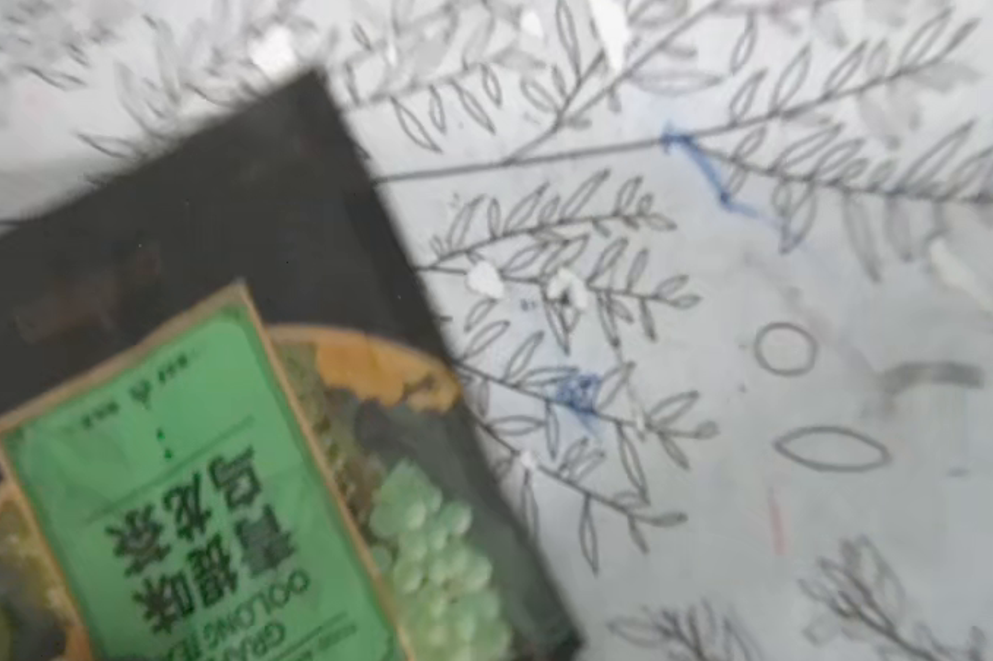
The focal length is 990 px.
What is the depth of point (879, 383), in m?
0.109
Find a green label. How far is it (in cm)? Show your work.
Pixel: (168, 474)
Edges: (78, 609), (330, 483)
Size in pixels = √((330 − 78)² + (609 − 483)²) = 282 px
Actual size ≈ 3.5 cm
Distance = focal length × actual size / size in pixels = 990 × 3.5 / 282 = 12.3 cm
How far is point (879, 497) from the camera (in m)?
0.108
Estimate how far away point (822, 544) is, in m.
0.109
